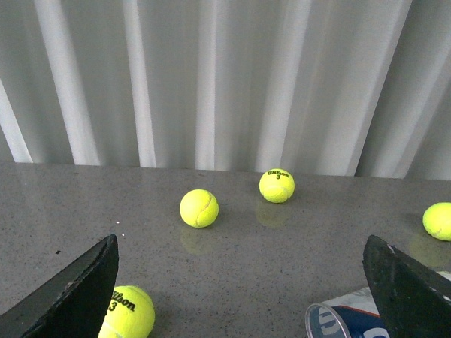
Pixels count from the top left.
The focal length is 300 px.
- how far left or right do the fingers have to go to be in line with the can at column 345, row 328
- right: 11.0 centimetres
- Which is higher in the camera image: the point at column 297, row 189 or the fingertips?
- the point at column 297, row 189
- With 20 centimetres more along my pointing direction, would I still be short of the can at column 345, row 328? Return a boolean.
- false
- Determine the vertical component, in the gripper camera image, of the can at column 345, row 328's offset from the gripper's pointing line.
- down: 17.2 centimetres
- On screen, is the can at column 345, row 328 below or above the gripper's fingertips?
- below
